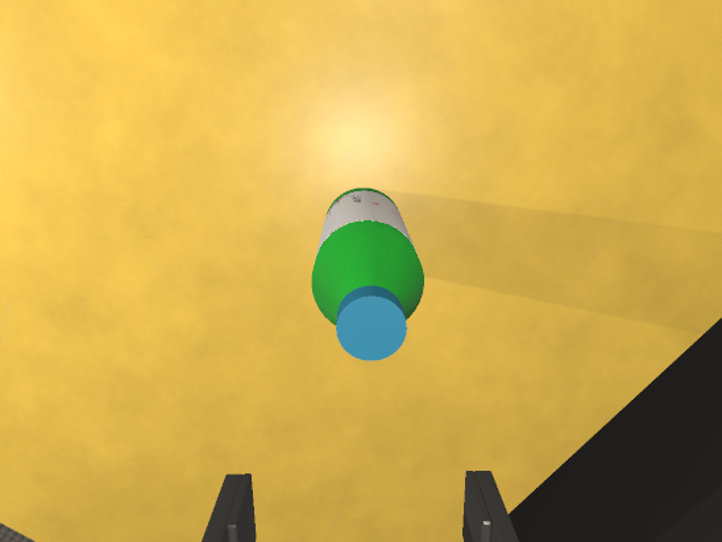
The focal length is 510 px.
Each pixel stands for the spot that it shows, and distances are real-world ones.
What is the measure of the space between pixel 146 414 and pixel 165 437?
0.027 m

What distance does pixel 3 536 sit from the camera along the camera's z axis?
162.8 centimetres

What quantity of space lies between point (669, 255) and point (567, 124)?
0.451 feet

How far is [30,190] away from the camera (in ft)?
1.271

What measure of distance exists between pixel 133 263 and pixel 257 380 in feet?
0.458

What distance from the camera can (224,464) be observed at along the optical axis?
18.37 inches

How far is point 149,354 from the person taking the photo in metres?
0.431

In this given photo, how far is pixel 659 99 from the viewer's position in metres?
0.374

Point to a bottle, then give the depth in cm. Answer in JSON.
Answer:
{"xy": [366, 269], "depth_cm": 24.1}

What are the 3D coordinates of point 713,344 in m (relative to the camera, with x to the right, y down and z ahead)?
(0.475, 0.099, 0.697)

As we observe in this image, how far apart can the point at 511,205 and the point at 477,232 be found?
0.033m

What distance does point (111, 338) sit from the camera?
0.426 m

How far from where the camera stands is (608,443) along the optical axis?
73.9 centimetres

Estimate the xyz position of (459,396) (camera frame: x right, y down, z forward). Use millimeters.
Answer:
(85, 109, 448)

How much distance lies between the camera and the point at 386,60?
36.2 centimetres
